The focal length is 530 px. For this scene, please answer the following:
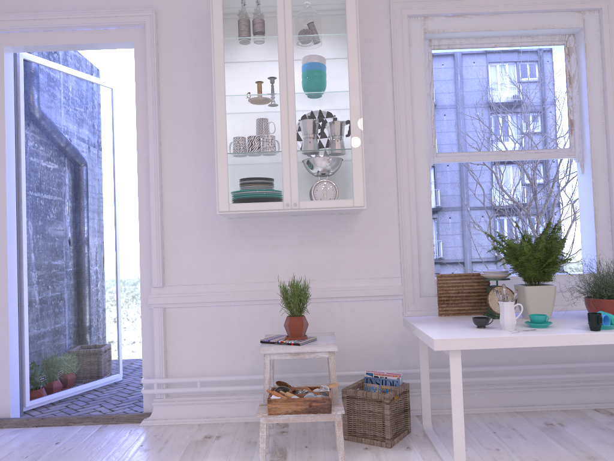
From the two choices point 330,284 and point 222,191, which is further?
point 330,284

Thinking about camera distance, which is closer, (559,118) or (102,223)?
(559,118)

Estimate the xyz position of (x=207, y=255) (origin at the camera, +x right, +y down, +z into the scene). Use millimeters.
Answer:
(-621, 155, 3306)

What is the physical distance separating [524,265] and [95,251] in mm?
3086

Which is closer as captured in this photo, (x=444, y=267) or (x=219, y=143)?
(x=219, y=143)

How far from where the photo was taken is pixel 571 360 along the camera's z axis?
328cm

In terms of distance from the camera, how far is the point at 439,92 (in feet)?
11.5

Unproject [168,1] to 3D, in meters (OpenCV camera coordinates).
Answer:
(-0.88, -1.45, 3.36)

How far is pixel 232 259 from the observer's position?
3305 mm

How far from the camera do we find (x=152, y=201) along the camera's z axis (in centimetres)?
330

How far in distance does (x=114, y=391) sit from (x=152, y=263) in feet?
4.43

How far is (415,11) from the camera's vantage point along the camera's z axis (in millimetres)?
3358

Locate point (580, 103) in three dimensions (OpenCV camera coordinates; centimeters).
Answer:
(178, -83, 346)

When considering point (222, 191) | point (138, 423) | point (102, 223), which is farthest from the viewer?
point (102, 223)

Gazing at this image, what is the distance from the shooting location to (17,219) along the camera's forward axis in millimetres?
3515

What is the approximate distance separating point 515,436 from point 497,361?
557 mm

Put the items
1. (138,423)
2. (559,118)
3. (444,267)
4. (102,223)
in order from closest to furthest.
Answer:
(138,423) < (559,118) < (102,223) < (444,267)

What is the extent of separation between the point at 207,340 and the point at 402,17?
93.1 inches

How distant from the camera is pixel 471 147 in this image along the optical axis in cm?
348

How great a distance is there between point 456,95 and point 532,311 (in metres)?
1.52

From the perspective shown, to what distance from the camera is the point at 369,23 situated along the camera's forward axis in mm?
3355

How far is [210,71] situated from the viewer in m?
3.35

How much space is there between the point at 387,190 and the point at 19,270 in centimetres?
247
